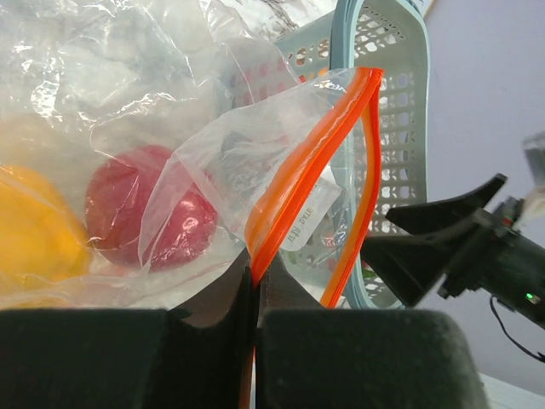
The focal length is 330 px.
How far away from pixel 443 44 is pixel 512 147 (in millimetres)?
266

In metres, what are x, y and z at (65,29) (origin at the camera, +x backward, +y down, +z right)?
(-0.249, -0.136, -0.159)

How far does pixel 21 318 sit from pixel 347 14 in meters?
0.27

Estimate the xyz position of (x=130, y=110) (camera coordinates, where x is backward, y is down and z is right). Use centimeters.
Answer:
(-28.8, -8.6, -12.6)

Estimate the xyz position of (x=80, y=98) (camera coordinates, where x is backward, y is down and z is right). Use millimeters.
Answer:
(-259, -87, -153)

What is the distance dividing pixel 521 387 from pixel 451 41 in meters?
0.74

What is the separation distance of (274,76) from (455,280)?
0.817ft

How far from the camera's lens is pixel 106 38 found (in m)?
0.27

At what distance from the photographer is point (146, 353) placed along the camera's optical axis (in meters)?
0.03

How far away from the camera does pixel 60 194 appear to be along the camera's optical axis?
0.25 m

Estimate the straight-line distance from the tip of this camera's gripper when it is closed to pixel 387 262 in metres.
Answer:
0.19

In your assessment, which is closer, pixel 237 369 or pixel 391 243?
pixel 237 369

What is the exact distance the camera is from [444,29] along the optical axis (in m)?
0.72

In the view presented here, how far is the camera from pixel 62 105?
251 mm

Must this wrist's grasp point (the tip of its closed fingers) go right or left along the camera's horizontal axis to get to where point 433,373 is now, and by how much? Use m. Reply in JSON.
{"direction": "right", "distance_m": 0.021}

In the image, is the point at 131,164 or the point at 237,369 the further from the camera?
the point at 131,164

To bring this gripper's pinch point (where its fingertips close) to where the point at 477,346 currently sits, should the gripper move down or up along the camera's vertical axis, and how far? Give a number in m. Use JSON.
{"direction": "down", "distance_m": 0.284}

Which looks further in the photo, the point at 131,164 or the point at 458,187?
the point at 458,187

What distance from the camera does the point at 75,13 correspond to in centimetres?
25.4

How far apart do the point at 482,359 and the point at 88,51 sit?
2.892ft

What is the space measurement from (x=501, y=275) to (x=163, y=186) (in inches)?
10.93

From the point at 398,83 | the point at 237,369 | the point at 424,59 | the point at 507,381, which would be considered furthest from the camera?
the point at 507,381

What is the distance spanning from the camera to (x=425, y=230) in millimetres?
366

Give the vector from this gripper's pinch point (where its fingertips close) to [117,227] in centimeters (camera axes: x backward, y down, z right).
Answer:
(-11.4, -0.4, -11.8)

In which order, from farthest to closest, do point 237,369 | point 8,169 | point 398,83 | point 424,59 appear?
point 398,83 > point 424,59 > point 8,169 > point 237,369

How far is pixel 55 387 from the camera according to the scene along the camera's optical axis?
0.03 m

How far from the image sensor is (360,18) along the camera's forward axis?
33.3 cm
